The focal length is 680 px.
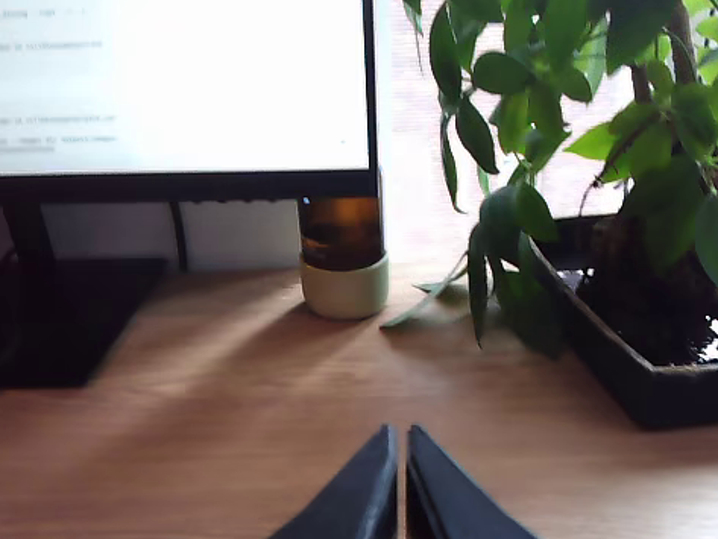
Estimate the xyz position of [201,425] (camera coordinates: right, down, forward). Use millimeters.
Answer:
(-89, 88, 387)

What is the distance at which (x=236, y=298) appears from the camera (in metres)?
0.532

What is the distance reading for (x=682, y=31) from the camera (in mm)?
373

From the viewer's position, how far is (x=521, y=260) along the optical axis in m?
0.435

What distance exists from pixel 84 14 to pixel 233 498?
0.264 meters

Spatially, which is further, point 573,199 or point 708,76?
point 573,199

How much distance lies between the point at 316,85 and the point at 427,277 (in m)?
0.213

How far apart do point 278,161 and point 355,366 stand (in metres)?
0.135

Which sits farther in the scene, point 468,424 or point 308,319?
point 308,319

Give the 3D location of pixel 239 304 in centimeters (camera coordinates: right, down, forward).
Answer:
(-9.1, 2.7, 52.4)

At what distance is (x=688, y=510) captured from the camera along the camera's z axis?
0.305 m

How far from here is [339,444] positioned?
364mm

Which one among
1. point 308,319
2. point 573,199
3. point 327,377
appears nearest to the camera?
point 327,377

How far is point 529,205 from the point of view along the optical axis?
1.377 ft

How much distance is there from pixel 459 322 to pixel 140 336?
0.732 feet

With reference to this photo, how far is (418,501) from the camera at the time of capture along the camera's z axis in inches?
3.97

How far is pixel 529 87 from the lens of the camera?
0.414m

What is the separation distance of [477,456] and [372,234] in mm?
178

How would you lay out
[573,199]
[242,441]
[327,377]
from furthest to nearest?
1. [573,199]
2. [327,377]
3. [242,441]

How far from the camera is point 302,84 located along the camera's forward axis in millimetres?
388

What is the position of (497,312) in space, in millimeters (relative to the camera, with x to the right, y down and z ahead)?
(99, 31, 489)

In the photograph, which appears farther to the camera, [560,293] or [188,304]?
[188,304]

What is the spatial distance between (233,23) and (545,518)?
297mm
